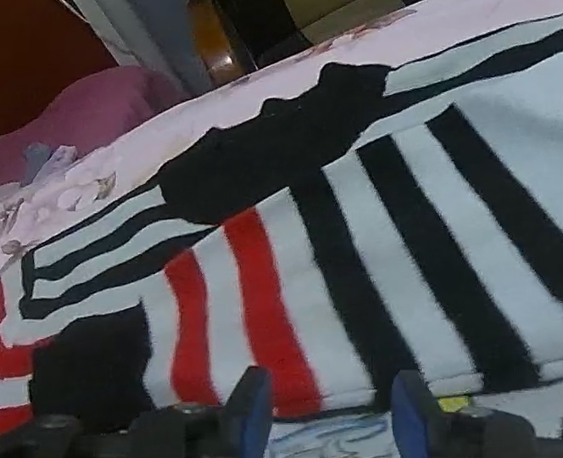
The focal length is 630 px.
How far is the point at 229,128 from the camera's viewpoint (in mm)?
405

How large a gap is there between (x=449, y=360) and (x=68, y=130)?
147.0 centimetres

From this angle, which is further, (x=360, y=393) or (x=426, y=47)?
(x=426, y=47)

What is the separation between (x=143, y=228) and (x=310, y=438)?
196 mm

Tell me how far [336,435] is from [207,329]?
8.7cm

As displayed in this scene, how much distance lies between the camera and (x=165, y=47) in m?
1.575

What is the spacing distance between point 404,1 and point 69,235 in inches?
38.29

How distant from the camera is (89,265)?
38.4 centimetres

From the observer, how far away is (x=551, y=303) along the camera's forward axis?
20.8cm

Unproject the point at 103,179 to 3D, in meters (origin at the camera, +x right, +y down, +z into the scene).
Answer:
(-0.131, -0.036, 0.454)

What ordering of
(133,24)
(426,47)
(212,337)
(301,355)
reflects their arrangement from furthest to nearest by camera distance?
(133,24) → (426,47) → (212,337) → (301,355)

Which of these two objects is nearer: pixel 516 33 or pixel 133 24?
pixel 516 33

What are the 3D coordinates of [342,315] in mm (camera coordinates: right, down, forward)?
(24, 35, 252)

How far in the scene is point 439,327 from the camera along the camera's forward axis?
22.5 centimetres

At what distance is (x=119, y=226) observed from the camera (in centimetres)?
39.7

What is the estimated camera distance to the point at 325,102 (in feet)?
1.204

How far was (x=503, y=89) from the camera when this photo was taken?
11.45 inches

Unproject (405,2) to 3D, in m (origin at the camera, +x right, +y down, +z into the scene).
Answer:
(0.241, -0.450, 1.186)

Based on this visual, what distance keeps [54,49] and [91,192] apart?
1.358 metres

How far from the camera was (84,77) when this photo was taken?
65.95 inches

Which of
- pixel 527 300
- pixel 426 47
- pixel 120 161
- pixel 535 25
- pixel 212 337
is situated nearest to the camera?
pixel 527 300

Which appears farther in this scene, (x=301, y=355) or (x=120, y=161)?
(x=120, y=161)

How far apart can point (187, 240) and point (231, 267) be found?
0.050 meters
